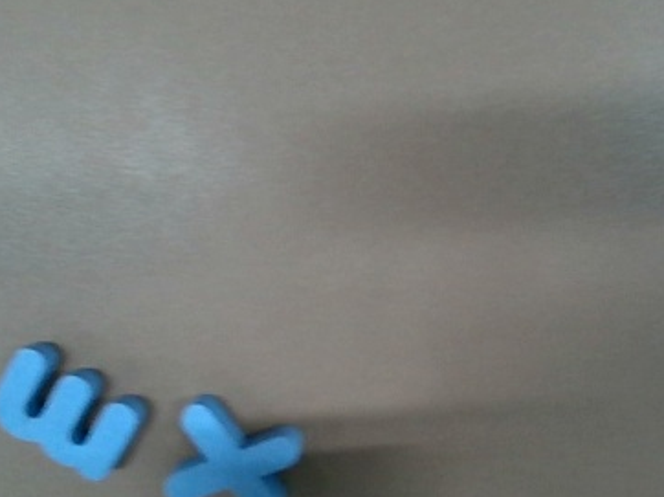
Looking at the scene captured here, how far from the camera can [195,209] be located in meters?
0.18

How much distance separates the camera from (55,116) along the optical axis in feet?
0.61

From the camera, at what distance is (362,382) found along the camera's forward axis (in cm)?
18.8

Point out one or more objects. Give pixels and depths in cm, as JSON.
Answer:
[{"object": "blue letters", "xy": [232, 459], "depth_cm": 18.5}]

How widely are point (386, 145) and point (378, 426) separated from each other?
0.07m

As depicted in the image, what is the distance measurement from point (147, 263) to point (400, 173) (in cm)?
7.0

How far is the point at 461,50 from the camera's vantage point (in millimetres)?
176

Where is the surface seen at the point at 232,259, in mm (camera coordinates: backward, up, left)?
(-186, -3, 26)

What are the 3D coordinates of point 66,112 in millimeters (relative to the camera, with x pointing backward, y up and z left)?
(-184, 35, 68)

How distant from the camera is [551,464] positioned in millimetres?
187

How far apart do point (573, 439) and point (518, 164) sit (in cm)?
7.4

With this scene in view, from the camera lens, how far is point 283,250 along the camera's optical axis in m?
0.18

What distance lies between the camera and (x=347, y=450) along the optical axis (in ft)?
0.62

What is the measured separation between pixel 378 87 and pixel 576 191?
5.6 cm

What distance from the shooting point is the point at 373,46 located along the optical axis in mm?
177
